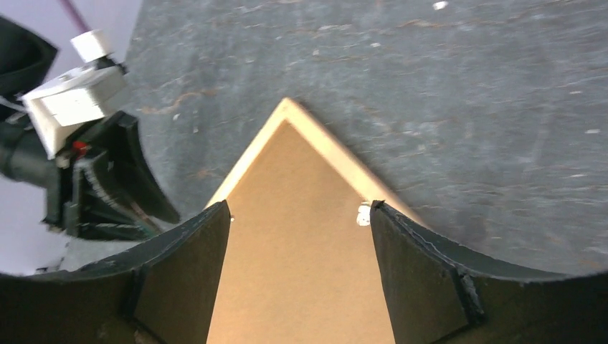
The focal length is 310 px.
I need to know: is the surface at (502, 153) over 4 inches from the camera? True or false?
True
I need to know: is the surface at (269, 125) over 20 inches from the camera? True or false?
False
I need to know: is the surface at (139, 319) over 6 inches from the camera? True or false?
False
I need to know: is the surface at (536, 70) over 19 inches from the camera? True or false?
False
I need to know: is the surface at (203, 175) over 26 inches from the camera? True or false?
False
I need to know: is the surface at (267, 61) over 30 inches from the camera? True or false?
False
